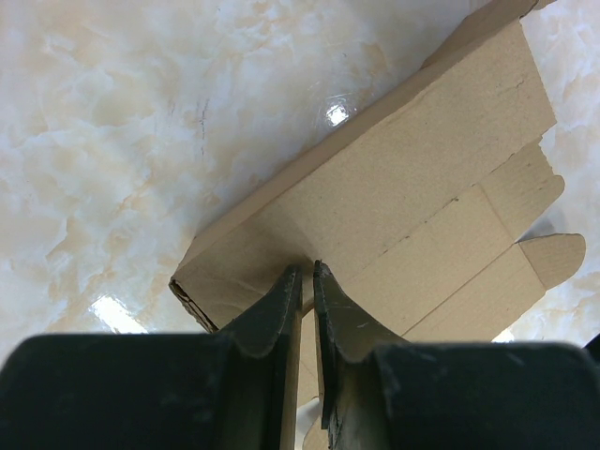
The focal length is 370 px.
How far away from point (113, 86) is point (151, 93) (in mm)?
20

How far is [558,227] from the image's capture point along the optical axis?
27.1 centimetres

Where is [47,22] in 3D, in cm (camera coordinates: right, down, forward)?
(-13.9, -11.0, 19.6)

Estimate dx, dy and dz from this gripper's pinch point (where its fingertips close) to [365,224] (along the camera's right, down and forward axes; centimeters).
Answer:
(2.4, -2.0, 0.1)

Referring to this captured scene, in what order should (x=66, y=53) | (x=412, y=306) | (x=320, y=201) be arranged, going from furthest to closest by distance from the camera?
(x=412, y=306)
(x=66, y=53)
(x=320, y=201)

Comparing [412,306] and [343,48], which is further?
[412,306]

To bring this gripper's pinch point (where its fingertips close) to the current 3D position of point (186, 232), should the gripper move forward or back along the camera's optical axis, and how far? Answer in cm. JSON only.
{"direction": "forward", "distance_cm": 7.5}

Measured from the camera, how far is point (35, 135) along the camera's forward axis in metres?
0.20

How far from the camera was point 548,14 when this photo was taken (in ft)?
0.81

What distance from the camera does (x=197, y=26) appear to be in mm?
210

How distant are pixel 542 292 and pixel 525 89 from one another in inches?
7.04

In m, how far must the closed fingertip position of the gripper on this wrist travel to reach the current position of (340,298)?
0.05

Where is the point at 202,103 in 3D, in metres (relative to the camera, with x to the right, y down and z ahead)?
(-0.060, -0.072, 0.216)

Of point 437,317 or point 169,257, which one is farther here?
point 437,317

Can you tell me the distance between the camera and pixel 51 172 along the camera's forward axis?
0.21 meters

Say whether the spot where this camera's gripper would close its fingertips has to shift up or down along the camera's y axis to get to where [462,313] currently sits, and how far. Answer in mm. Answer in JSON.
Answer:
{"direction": "down", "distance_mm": 44}

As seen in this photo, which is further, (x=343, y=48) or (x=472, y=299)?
(x=472, y=299)

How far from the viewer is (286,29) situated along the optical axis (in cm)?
21.8

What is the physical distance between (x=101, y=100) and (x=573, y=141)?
31.6 cm

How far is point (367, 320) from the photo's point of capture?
3.50 inches

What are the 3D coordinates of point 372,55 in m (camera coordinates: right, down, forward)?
(0.043, -0.107, 0.230)

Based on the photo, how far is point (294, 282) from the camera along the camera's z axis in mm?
122

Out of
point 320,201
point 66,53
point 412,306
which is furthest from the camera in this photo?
point 412,306

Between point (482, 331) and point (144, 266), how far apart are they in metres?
0.24

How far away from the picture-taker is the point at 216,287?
145 millimetres

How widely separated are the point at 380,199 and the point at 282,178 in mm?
58

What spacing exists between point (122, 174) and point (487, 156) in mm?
194
